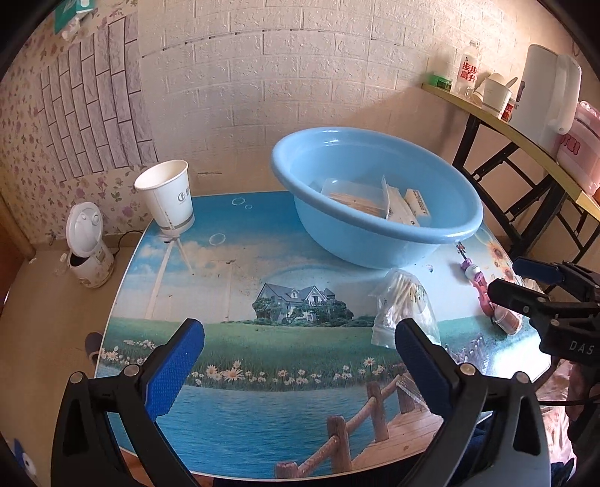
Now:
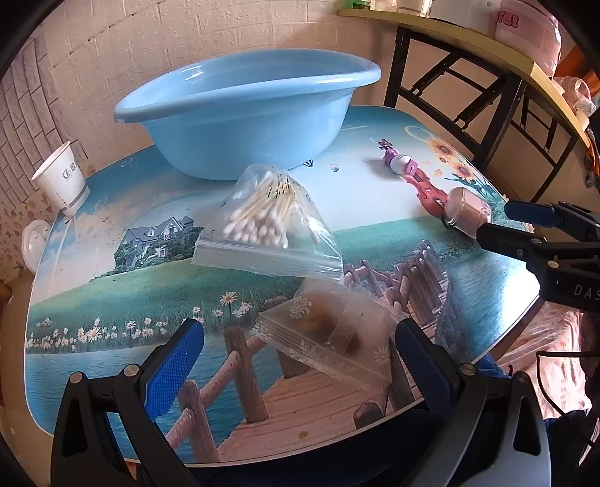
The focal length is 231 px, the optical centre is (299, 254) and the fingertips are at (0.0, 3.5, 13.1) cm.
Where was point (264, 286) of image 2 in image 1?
[393, 355]
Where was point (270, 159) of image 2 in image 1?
[401, 262]
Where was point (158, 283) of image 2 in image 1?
[309, 342]
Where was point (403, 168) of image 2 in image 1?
[474, 276]
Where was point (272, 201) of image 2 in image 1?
[413, 304]
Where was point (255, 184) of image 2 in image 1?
[400, 287]
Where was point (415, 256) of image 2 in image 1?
[473, 343]
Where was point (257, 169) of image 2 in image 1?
[398, 273]
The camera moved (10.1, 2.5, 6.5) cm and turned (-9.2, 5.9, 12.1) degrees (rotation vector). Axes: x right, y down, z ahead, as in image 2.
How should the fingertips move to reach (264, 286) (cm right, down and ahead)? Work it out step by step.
Match in image 1: (393, 355)
Lens distortion: too large to triangulate
Estimated depth ≈ 13.8 cm
Right of the camera = (x - centre x) · depth / focal length = (264 - 299) · 13.8 / 231 = -2.1 cm
Down from the camera = (y - centre y) · depth / focal length = (286 - 254) · 13.8 / 231 = 1.9 cm
Offset = (right, down, depth) - fingertips = (-2.1, 1.9, 13.8) - (0.0, 3.5, 13.1) = (-2.1, -1.6, 0.7) cm
Between the fingers? maybe
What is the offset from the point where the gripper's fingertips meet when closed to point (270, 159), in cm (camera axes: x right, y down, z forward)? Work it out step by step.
Match in image 1: (401, 262)
Lens distortion: too large to triangulate
Estimated depth ≈ 16.6 cm
Right of the camera ≈ -2.2 cm
Down from the camera ≈ -7.2 cm
Offset = (right, down, depth) - fingertips = (-2.2, -7.2, 16.6) - (0.0, 3.5, 13.1) = (-2.2, -10.7, 3.5) cm
Between the fingers? no
